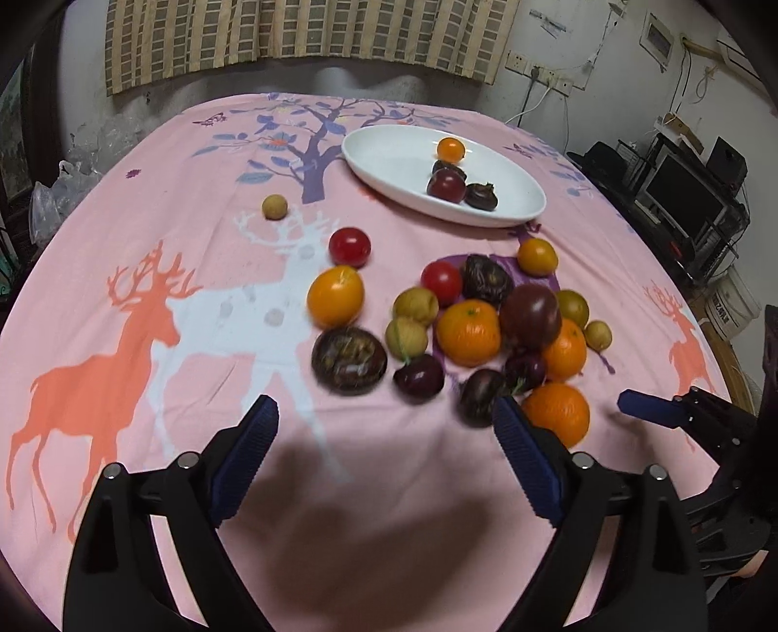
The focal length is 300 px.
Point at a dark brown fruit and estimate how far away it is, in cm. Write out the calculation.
Position in the image: (346, 359)
Edges: (311, 360), (386, 360)
Apparent span = 386 − 311 = 75 px
Actual span ≈ 4.1 cm
Distance = focal length × actual span / apparent span = 300 × 4.1 / 75 = 16.4 cm
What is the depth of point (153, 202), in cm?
23.4
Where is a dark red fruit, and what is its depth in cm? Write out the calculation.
Position in the image: (349, 244)
Edges: (328, 243), (370, 250)
Apparent span = √((370 − 328)² + (250 − 243)²) = 43 px
Actual span ≈ 3.1 cm
Distance = focal length × actual span / apparent span = 300 × 3.1 / 43 = 21.6 cm
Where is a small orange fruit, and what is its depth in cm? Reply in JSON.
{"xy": [555, 407], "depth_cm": 13.8}
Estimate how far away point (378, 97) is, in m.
0.861
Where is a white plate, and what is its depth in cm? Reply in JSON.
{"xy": [393, 159], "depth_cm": 35.1}
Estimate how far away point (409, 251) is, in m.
0.243
